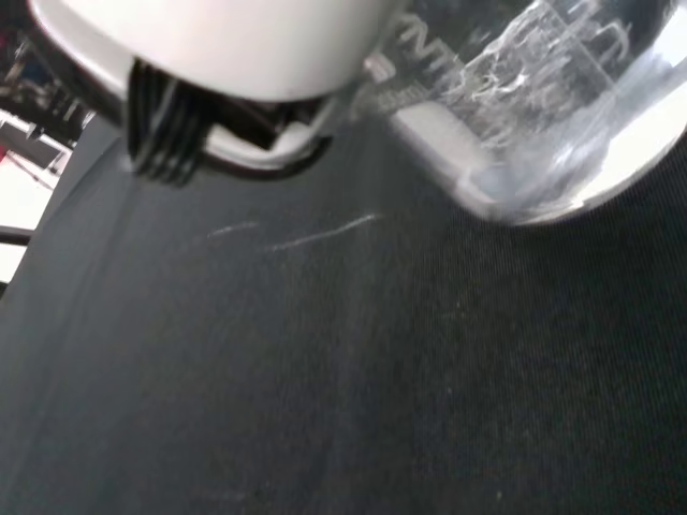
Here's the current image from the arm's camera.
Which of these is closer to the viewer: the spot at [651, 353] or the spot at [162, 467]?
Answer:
The spot at [651, 353]
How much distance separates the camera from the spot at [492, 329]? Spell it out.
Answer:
Fourteen centimetres
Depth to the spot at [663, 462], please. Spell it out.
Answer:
Ten centimetres
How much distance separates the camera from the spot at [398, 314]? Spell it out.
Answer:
Seventeen centimetres
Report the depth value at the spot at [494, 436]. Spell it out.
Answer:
Thirteen centimetres
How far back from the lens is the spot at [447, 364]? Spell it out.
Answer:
Fourteen centimetres
